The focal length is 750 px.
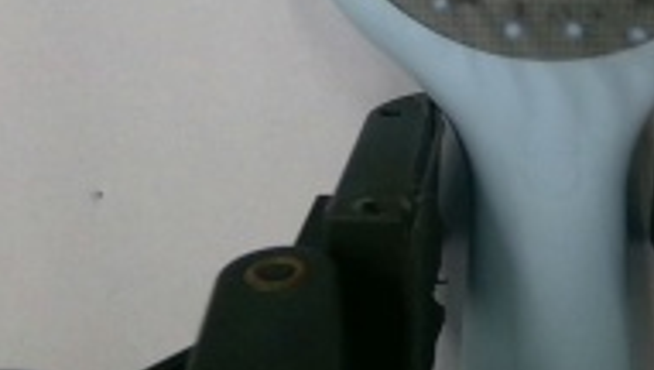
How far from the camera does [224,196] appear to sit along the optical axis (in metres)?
0.119

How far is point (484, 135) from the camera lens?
3.13 inches

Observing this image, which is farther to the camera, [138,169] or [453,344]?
[138,169]

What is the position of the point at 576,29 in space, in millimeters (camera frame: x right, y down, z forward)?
(26, -16, 74)

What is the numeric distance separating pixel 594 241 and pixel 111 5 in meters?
0.084

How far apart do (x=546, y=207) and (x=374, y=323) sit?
22 millimetres

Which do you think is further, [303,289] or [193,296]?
[193,296]

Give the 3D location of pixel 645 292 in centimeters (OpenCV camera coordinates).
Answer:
(4.2, 1.5, 9.6)

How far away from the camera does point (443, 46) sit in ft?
0.259

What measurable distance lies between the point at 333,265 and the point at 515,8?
33 millimetres

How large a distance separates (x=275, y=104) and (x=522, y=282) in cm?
5.2

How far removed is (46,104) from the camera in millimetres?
125

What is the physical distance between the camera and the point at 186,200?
0.120 meters

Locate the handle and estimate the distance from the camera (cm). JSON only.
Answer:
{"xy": [549, 251], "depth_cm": 7.8}

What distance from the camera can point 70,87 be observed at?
124 millimetres

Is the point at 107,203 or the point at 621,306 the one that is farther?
the point at 107,203

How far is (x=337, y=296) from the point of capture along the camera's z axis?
65 millimetres

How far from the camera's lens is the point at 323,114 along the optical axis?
11.5 centimetres
